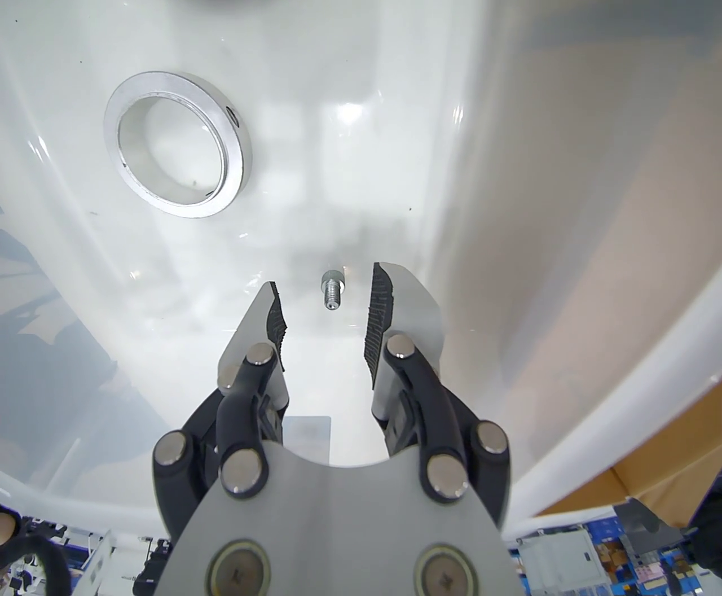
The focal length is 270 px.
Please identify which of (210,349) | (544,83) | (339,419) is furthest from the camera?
(339,419)

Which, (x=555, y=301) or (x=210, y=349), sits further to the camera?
(x=210, y=349)

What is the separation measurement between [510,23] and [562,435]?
11.9 centimetres

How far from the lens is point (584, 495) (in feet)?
0.753

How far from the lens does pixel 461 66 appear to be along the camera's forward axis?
0.088 meters

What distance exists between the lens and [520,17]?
0.237 feet

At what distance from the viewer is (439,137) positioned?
0.335 feet

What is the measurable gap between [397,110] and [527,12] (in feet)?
0.151

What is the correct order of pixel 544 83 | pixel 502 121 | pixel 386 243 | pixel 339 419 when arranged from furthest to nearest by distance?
pixel 339 419
pixel 386 243
pixel 502 121
pixel 544 83

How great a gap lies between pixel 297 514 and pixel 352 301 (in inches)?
4.31

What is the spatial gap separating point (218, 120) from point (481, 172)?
0.315ft

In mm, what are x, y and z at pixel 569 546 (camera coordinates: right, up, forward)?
(3621, -4134, 3775)

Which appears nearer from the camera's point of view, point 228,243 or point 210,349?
point 228,243

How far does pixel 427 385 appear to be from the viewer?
7.5 cm

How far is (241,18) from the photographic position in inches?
3.26

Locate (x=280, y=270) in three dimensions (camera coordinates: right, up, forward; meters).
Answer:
(-0.034, 0.009, 0.143)

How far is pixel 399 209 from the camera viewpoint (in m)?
0.120

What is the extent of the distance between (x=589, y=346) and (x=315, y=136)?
0.108 meters

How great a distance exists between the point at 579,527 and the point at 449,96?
675.5 cm

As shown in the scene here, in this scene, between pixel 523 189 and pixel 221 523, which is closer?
pixel 221 523

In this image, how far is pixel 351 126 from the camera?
0.101 meters

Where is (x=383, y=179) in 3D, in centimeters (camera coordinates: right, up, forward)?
(1.6, 4.5, 11.3)

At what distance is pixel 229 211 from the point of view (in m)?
0.124
